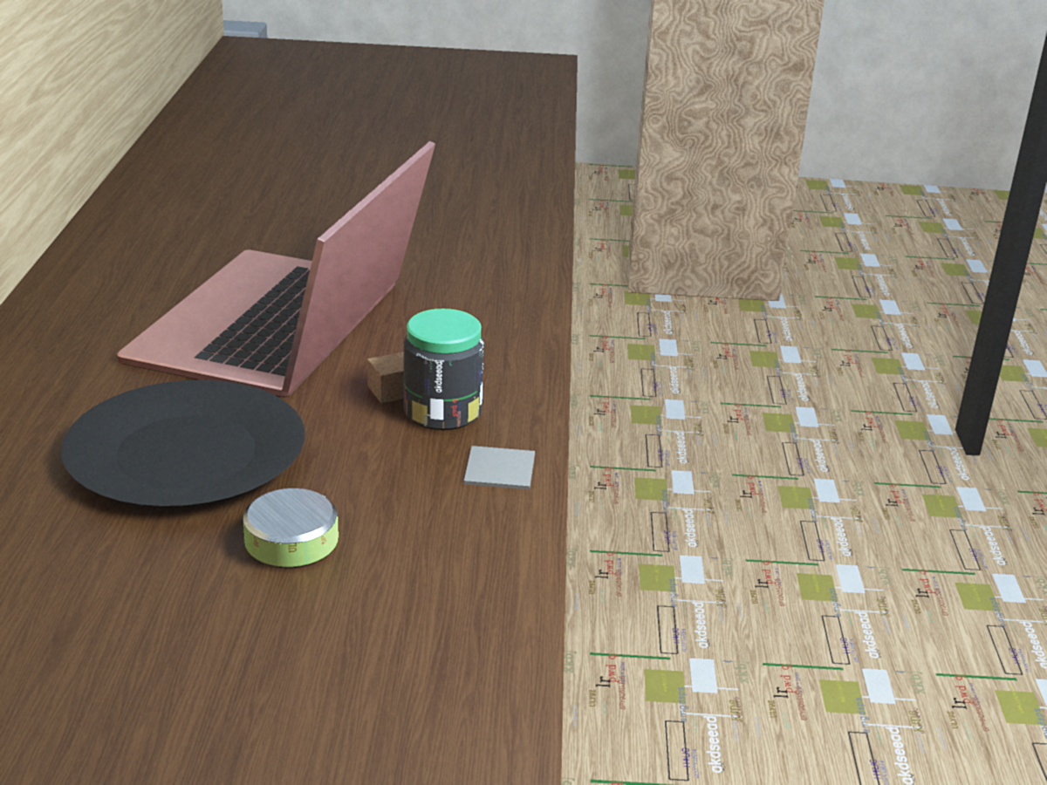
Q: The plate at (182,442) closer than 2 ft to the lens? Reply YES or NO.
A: NO.
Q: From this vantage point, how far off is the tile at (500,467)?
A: 4.6 ft.
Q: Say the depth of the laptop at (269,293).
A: 5.6 ft.
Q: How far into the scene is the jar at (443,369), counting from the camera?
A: 4.7 ft.
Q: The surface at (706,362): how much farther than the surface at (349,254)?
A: 6.2 ft.
